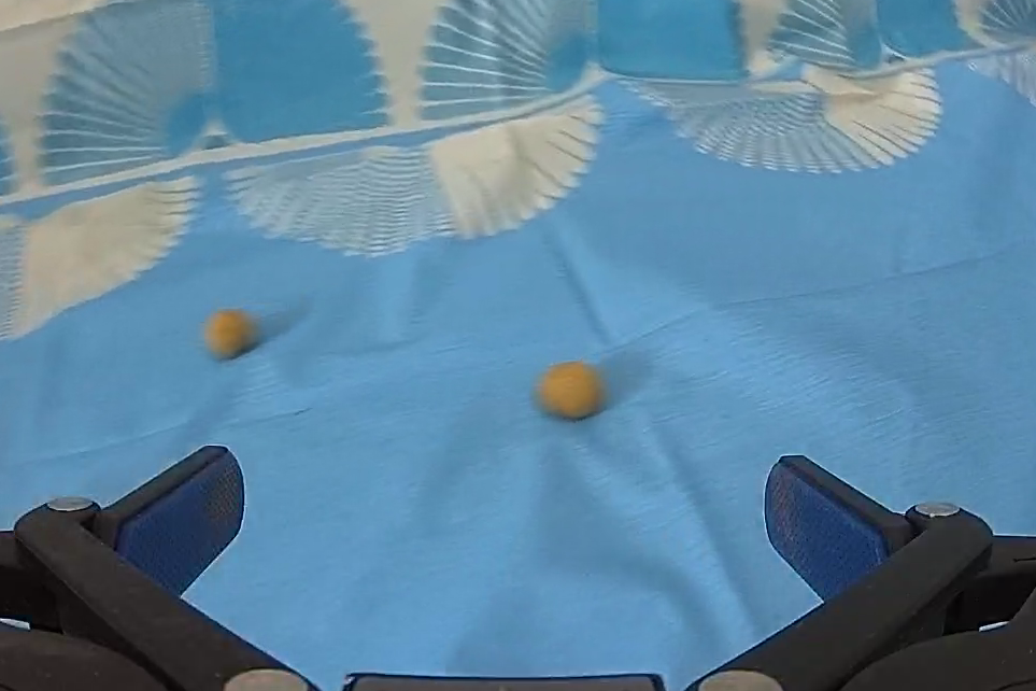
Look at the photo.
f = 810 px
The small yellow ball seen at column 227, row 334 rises 15 millimeters from the bed.
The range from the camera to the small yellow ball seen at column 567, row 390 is 351 millimeters.
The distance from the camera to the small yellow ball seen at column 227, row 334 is 399 millimeters.
